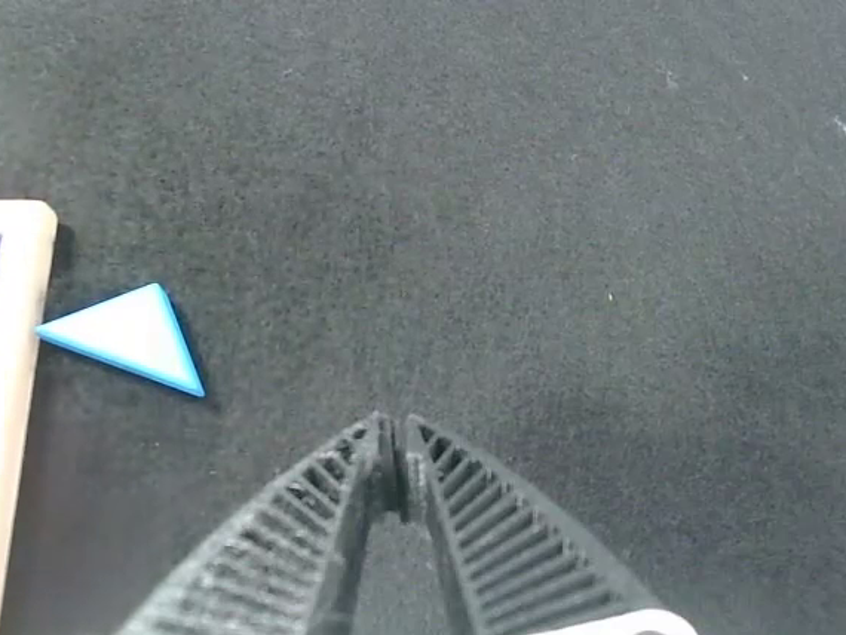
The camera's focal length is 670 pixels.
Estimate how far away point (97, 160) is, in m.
0.206
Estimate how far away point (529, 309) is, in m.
0.199
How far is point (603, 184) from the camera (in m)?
0.215
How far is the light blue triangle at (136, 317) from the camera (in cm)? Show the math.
Actual span ≈ 2.4 cm
Opposite edges: (118, 368), (148, 285)
Apparent span = √((148 − 118)² + (368 − 285)²) = 88 px
Depth = focal length × actual span / apparent span = 670 × 2.4 / 88 = 18.3 cm
